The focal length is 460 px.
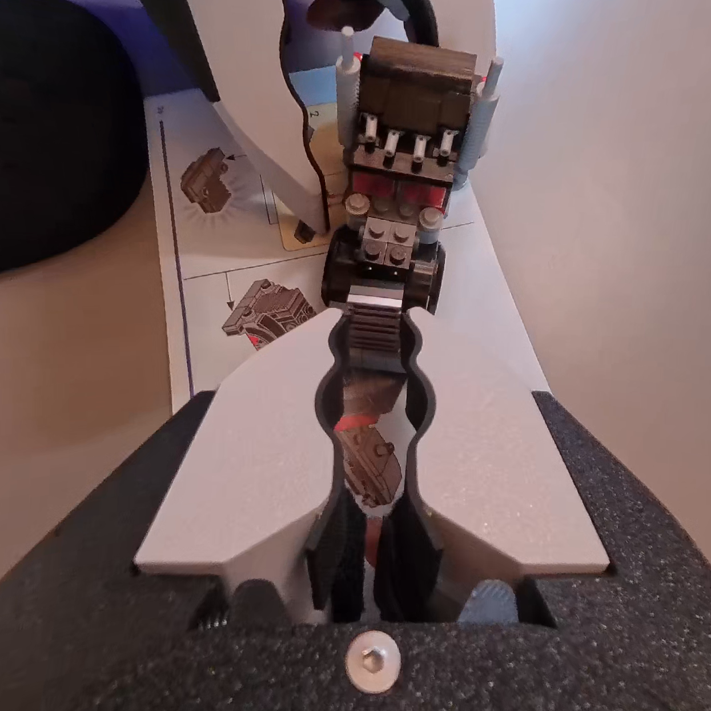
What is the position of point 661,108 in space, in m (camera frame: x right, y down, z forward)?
(0.138, -0.111, 0.195)

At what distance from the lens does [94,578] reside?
0.064 m

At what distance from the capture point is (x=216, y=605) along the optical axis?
64 mm

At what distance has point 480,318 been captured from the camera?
16.8 cm

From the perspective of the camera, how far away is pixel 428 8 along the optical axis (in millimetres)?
139

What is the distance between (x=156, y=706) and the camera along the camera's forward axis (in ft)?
0.160

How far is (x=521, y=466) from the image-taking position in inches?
3.07

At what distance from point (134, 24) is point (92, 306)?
0.143 metres

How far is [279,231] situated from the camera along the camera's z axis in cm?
18.2

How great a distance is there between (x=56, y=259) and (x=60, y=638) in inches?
6.36

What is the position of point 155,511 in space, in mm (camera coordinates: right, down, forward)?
(-30, 24, 73)

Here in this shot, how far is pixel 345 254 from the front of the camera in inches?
5.93

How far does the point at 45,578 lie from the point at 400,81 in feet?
0.463

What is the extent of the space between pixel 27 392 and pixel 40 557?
12.1 centimetres

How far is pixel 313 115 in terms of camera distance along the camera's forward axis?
19.8 cm

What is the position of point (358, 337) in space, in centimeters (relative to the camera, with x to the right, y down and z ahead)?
(0.2, -0.6, 14.7)
